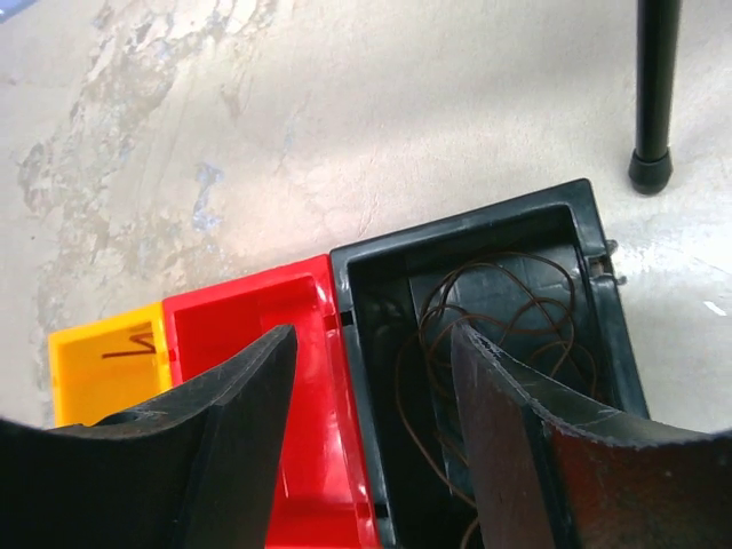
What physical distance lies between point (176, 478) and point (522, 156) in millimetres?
250

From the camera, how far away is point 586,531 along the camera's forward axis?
6.0 centimetres

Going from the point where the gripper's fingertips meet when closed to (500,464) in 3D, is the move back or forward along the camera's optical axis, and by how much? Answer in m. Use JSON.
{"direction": "back", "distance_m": 0.058}

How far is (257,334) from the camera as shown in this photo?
327mm

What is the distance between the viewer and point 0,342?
493 mm

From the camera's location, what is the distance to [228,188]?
0.358m

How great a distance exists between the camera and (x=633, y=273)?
23.3cm

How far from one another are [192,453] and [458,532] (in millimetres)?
213

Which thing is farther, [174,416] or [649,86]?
[649,86]

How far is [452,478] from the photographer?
0.850 feet

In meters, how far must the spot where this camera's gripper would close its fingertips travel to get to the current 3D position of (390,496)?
0.098

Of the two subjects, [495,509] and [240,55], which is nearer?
[495,509]

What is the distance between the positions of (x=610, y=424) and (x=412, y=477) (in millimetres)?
180

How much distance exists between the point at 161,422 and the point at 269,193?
287 millimetres

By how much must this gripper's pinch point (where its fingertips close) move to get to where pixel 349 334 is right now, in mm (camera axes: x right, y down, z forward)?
(-11, 7, 66)

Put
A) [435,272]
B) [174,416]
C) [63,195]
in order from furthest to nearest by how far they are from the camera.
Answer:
1. [63,195]
2. [435,272]
3. [174,416]

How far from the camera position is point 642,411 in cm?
16.0

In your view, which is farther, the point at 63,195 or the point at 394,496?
the point at 63,195

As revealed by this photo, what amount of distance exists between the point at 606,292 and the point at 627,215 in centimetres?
8.9

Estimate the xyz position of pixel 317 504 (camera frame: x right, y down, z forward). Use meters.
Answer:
(-0.039, 0.152, 0.304)

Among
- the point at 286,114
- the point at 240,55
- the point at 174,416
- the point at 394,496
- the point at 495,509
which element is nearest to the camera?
the point at 174,416

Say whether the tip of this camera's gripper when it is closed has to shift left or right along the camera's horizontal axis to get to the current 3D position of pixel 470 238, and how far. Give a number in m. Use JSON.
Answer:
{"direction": "right", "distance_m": 0.045}

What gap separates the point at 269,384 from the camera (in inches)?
4.45

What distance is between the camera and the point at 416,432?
24.3 cm

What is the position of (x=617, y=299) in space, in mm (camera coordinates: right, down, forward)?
(91, 7, 169)

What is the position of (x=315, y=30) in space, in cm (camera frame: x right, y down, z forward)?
(-4.4, -18.5, 32.8)

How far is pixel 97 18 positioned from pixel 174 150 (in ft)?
0.623
